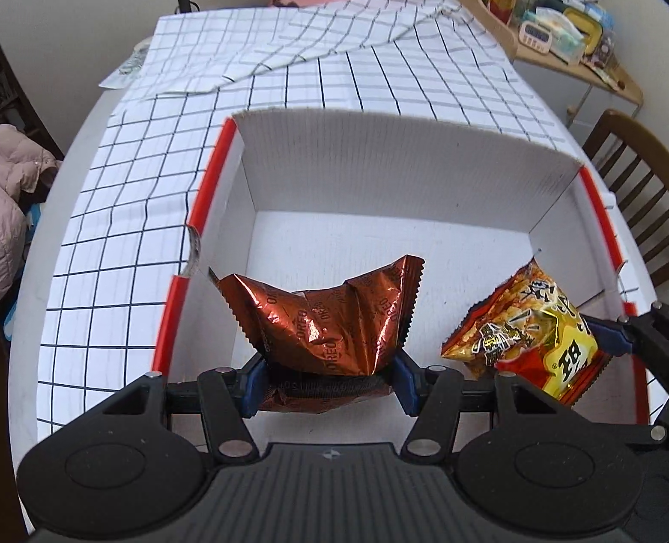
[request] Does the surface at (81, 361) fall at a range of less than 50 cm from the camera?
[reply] yes
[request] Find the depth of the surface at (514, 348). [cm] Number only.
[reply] 14.1
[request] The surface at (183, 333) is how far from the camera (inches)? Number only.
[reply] 5.5
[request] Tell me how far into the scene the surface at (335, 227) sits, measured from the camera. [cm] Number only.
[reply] 28.0
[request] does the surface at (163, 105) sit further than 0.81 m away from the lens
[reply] no
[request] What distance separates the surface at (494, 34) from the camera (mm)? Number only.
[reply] 476
